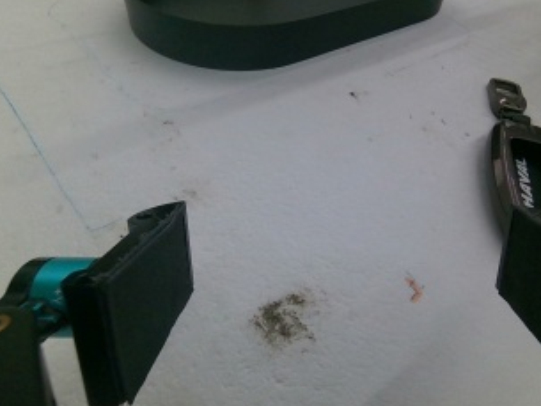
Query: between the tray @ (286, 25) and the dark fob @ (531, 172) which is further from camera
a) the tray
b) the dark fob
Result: a)
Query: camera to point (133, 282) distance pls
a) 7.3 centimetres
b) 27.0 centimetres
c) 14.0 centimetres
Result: a)
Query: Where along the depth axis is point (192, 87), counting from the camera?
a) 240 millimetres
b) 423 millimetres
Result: a)
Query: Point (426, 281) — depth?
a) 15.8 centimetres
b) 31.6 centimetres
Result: a)
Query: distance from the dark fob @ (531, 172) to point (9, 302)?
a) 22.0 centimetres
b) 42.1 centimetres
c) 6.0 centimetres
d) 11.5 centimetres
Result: a)
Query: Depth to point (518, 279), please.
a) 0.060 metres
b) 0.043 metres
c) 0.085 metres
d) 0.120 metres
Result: c)
